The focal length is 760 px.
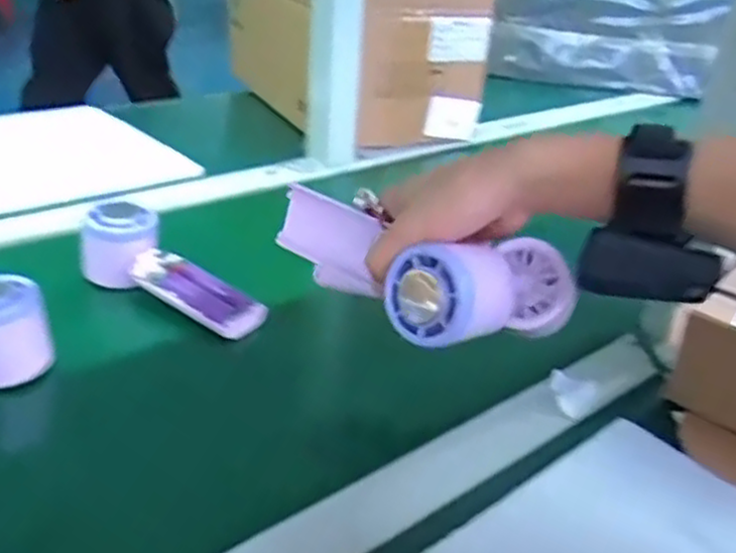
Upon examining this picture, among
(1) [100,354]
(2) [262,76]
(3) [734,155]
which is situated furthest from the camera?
(2) [262,76]

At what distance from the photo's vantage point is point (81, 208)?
2.280 ft

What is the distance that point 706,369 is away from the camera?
477 millimetres

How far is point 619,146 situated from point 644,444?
6.97 inches

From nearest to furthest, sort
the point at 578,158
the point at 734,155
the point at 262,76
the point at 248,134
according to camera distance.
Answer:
the point at 734,155 → the point at 578,158 → the point at 248,134 → the point at 262,76

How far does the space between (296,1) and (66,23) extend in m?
1.453

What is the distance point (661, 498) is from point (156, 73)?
7.286 feet

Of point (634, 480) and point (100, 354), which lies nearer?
point (634, 480)

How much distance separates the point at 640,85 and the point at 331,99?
2.211ft

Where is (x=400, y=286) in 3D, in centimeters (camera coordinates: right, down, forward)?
(1.8, 0.5, 42.2)

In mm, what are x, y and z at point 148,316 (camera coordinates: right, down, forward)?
(-174, 32, 600)

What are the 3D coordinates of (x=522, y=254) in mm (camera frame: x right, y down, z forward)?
(92, -13, 451)

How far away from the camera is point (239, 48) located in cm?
115.3

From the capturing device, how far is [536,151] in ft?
1.378

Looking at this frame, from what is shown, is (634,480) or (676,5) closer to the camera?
(634,480)

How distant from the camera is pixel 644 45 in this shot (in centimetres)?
126.9

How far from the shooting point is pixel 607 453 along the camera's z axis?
1.448 feet

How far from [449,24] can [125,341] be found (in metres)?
0.539

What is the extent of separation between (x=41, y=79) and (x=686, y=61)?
1.785m

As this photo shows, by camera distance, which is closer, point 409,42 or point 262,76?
point 409,42

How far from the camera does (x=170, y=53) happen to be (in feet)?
7.598

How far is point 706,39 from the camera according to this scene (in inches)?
48.56

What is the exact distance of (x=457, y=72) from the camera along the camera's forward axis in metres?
0.922
